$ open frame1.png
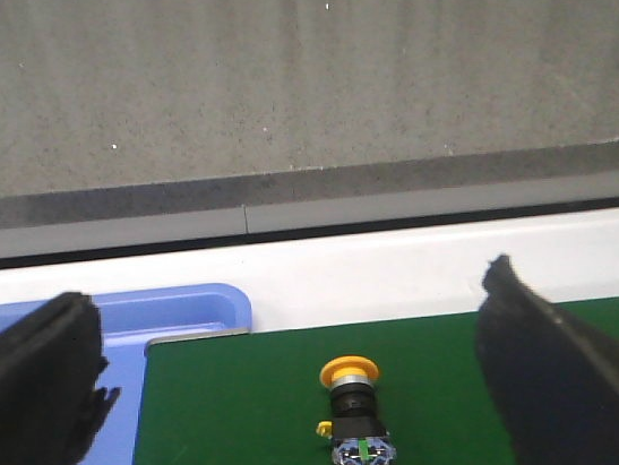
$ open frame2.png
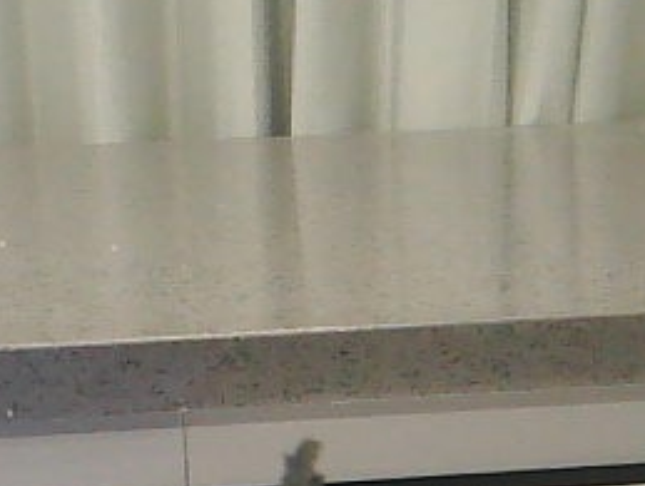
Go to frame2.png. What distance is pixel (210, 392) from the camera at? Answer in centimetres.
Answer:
59.7 centimeters.
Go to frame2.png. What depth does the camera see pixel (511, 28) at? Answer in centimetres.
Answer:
121.3 centimeters.
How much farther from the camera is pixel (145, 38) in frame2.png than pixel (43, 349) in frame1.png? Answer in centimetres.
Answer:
106.5 centimeters.
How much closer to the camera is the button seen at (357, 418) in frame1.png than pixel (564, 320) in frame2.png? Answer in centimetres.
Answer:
27.6 centimeters.
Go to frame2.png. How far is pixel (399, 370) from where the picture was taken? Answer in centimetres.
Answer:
60.6 centimeters.
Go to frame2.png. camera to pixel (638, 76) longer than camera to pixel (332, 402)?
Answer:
Yes.
